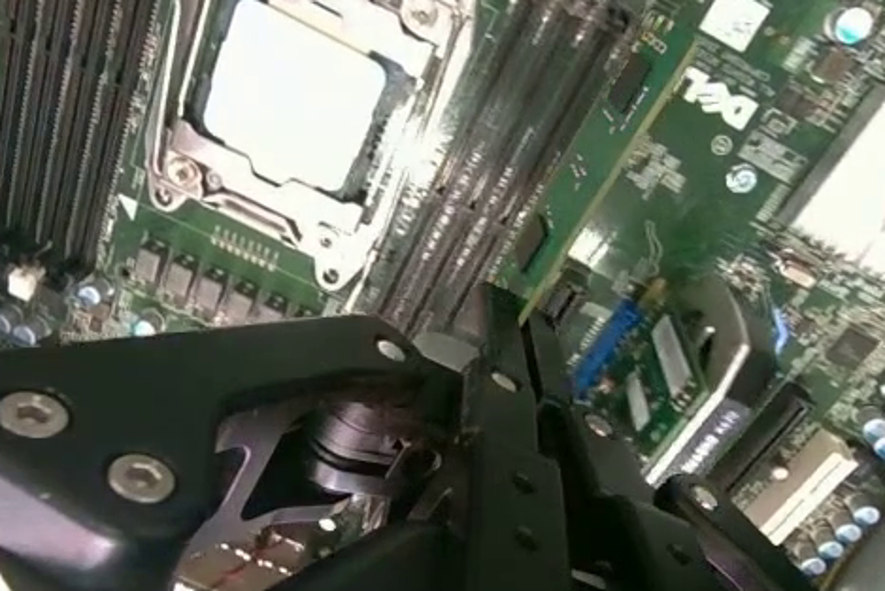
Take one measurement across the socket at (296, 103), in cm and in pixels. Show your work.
True size ≈ 7.9 cm
Edges: (161, 77), (439, 131)
Size in the image = √((439 - 161)² + (131 - 77)²) = 283 px
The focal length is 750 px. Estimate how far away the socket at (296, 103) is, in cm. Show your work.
Depth = focal length × true size / size in the image = 750 × 7.9 / 283 = 20.9 cm
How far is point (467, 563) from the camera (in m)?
0.079
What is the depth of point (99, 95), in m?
0.215
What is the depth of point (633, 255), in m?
0.224
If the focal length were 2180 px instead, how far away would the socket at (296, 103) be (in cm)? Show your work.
Depth = focal length × true size / size in the image = 2180 × 7.9 / 283 = 60.9 cm
